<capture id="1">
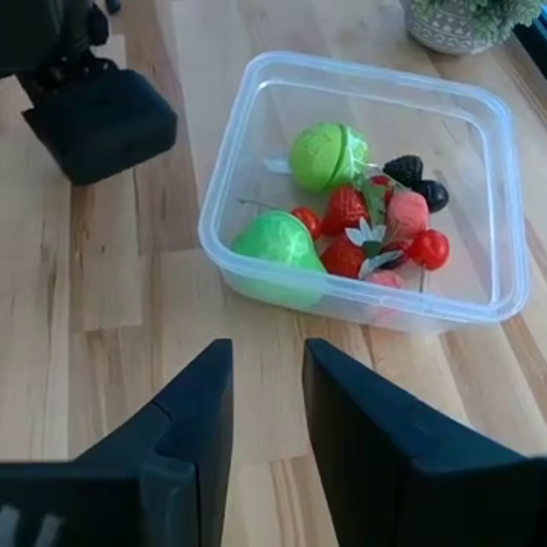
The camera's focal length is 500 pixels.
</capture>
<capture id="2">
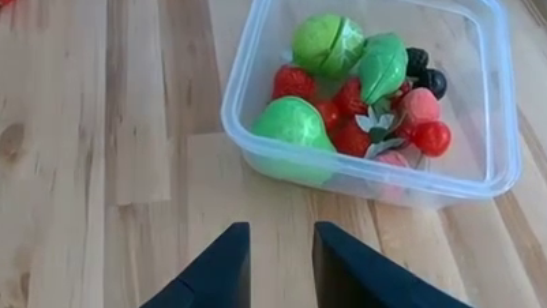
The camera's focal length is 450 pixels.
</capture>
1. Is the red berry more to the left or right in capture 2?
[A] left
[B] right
B
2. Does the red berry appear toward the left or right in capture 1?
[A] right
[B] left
A
